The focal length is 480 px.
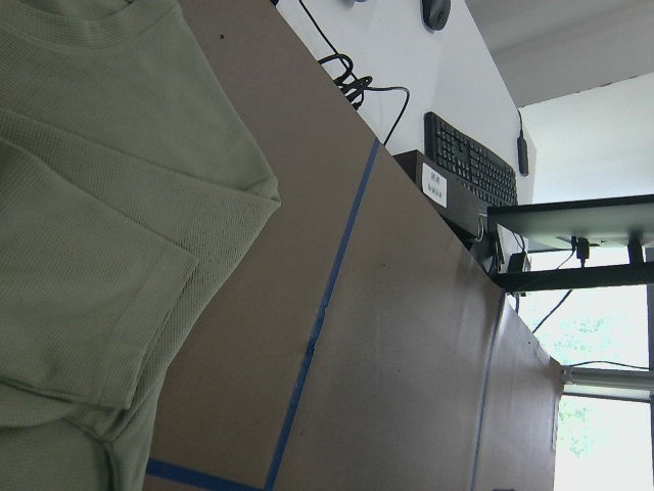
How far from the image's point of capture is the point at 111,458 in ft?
0.944

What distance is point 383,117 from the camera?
773 millimetres

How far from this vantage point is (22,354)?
261mm

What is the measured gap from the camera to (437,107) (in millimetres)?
940

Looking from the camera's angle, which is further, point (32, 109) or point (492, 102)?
point (492, 102)

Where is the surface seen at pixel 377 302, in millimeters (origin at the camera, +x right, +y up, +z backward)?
(57, -61, -537)

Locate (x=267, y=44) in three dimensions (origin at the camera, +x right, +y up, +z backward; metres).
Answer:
(-0.055, 0.187, -0.437)

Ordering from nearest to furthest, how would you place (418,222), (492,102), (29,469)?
(29,469) → (418,222) → (492,102)

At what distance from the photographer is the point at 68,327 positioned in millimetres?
282

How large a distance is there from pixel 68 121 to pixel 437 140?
2.339 ft

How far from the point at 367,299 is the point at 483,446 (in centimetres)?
37.1

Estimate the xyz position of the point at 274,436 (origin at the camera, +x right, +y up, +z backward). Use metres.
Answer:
(-0.045, -0.158, -0.401)

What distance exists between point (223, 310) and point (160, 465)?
0.115 m

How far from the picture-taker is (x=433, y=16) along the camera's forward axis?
0.934 meters

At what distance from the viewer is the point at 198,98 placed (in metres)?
0.372

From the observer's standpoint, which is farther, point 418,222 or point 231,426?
point 418,222

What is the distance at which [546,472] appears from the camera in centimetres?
93.9

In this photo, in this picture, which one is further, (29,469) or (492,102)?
(492,102)

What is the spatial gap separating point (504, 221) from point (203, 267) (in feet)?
1.943

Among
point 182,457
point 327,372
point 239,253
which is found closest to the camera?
point 182,457

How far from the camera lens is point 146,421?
1.009ft

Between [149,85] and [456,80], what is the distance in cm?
82.9

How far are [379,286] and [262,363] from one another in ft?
0.630
